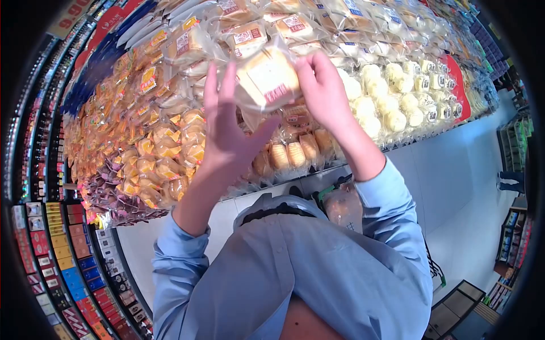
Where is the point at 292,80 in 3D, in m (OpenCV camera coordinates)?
(0.030, -0.135, 0.220)

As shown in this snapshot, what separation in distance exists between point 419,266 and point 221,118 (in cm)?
37.8

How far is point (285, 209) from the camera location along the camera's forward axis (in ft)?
1.444

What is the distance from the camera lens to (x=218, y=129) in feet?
0.709

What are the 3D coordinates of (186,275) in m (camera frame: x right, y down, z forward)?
(-0.158, 0.184, 0.261)

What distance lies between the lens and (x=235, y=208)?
152.5cm

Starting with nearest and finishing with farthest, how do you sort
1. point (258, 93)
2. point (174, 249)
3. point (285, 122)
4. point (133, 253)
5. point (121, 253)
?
point (258, 93) → point (174, 249) → point (285, 122) → point (133, 253) → point (121, 253)

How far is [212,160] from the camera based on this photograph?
240 mm

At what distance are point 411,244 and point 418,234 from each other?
33 mm

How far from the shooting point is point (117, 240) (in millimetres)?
2015

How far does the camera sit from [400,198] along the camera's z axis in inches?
10.51

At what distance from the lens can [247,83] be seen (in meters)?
0.215

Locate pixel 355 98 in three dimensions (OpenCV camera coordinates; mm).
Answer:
(234, -216, 407)

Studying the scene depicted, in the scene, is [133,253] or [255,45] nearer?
[255,45]

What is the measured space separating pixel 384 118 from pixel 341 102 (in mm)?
277

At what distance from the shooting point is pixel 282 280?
230 millimetres

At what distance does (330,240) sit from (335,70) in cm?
29.1

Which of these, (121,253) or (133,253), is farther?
(121,253)

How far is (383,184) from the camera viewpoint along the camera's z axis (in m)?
0.263

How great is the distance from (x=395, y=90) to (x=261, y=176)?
1.665 ft

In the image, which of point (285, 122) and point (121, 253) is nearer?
point (285, 122)

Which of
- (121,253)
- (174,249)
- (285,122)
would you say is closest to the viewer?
(174,249)

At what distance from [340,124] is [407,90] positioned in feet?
1.290
